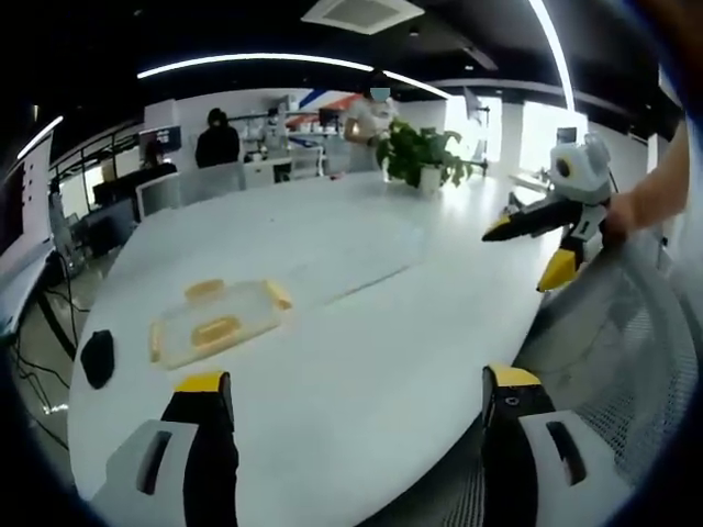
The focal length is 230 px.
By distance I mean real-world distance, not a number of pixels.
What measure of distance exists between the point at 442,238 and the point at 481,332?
283mm

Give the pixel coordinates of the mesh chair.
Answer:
(615, 362)

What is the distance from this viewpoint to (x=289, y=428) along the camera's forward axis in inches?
6.01

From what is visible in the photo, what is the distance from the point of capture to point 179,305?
0.899ft

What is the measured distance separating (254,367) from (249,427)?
0.07 meters

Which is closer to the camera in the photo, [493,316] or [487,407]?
[487,407]

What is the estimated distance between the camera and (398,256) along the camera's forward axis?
0.42m

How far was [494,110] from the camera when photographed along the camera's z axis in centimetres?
394.4

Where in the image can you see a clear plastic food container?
[220, 321]

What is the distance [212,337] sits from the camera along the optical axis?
0.21m

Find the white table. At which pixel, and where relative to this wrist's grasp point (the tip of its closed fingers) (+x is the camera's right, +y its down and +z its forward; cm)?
(363,328), offset (0.9, 2.3, 13.7)

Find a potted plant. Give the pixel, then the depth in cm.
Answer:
(423, 158), 74.5 cm

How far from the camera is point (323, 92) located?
14.031ft

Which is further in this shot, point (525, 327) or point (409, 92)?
point (409, 92)

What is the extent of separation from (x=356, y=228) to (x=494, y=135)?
5708 mm

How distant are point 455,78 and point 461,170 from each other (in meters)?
5.44

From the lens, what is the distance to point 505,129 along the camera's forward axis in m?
3.92

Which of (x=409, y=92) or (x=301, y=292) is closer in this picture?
(x=301, y=292)

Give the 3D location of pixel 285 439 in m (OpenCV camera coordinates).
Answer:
(-0.059, 0.142, 0.143)

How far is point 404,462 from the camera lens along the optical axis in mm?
128

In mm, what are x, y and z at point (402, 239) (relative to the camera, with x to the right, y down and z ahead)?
(95, -52, 482)
